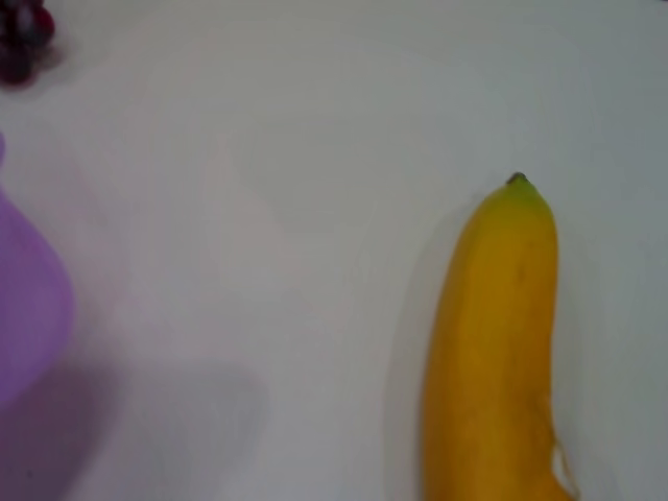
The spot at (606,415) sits 22.4 centimetres from the camera.
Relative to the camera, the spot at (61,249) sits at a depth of 24.1 centimetres.
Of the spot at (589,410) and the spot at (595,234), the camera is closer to the spot at (589,410).
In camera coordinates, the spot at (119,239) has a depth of 24.6 centimetres.
